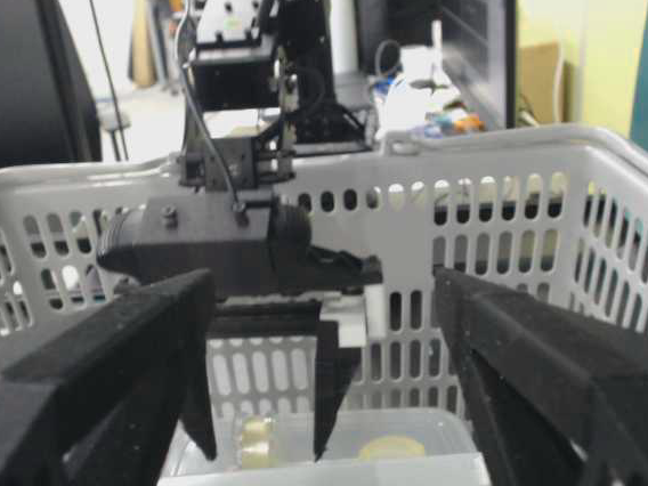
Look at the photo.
Input: Give me the depth of point column 154, row 432. (in inches) Use a full sentence.
Output: Measured from the camera, point column 154, row 432 is 4.8 in away.
Input: What is the true 3D distance from point column 154, row 432 to point column 197, row 248 (inches)? Use a full sentence.
Output: In the real scene, point column 154, row 432 and point column 197, row 248 are separated by 7.8 in, point to point.
Input: How far is point column 197, row 248 from where the picture was taken (inches)? Use a full sentence.
Output: In this image, the depth of point column 197, row 248 is roughly 12.4 in.
Input: Taking point column 606, row 353 as the reference, how far behind it is point column 492, row 357 in depth (inches)? Use a full sentence.
Output: From the camera, point column 492, row 357 is more distant than point column 606, row 353 by 0.9 in.
Input: Find the depth of point column 86, row 375. (in inches) Use a full sentence.
Output: By my estimate, point column 86, row 375 is 3.5 in from the camera.
Input: Say how far point column 492, row 357 is from point column 86, row 375. (in inches) Use a full sentence.
Output: The segment joining point column 492, row 357 and point column 86, row 375 has a length of 2.5 in.
Input: Need depth of point column 607, row 428 from the camera. (in inches) Use a full sentence.
Output: The camera depth at point column 607, row 428 is 3.2 in.
